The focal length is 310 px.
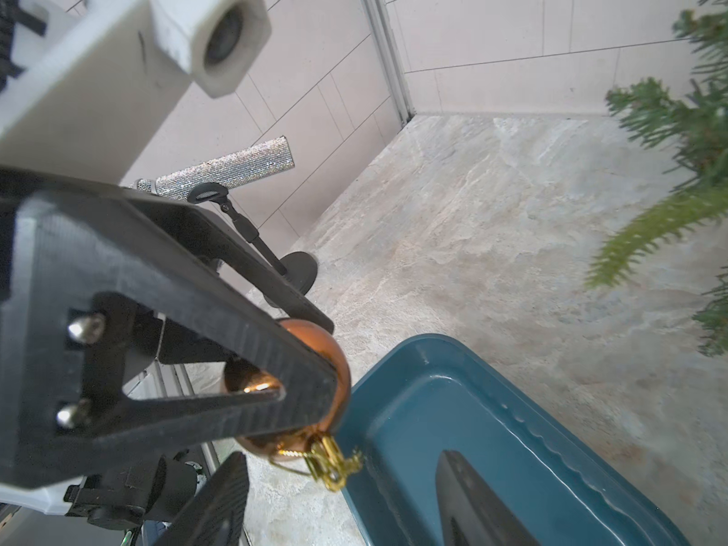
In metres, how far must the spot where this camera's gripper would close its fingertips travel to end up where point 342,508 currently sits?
0.29

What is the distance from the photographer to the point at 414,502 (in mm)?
295

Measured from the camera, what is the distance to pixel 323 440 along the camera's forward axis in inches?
3.95

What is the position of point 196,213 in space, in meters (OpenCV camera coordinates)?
(-0.075, -0.025, 0.132)

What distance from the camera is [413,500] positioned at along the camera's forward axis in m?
0.30

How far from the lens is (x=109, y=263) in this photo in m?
0.07

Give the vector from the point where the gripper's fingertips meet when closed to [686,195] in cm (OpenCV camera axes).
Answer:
(16.8, -9.1, 7.6)

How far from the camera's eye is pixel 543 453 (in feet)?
0.91

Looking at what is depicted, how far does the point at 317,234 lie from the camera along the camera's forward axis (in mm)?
634

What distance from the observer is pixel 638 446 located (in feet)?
0.86

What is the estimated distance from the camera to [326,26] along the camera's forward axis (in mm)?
609

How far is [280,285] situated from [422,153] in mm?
576

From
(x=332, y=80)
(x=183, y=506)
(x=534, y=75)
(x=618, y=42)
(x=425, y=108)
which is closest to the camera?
(x=183, y=506)

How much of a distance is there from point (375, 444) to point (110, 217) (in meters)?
0.34

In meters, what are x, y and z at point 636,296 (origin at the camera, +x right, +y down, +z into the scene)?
(0.273, 0.023, 0.330)

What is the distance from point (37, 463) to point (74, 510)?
34.2cm

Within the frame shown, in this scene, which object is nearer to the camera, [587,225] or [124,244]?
[124,244]

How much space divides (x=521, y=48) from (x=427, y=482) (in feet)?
1.98

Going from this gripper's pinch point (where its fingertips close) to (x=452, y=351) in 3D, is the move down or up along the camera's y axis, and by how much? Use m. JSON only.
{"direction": "down", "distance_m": 0.022}

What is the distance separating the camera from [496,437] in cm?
30.2

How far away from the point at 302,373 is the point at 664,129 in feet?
0.75

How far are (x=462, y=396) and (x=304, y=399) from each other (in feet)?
0.95

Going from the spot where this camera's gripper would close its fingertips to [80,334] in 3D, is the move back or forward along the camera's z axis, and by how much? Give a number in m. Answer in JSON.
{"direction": "back", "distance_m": 0.023}

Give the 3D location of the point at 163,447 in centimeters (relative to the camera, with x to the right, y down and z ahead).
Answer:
(-5.9, 4.7, 8.3)

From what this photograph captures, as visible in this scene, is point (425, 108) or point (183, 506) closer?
point (183, 506)

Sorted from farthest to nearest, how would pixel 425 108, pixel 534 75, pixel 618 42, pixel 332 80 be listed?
pixel 425 108 > pixel 332 80 > pixel 534 75 > pixel 618 42
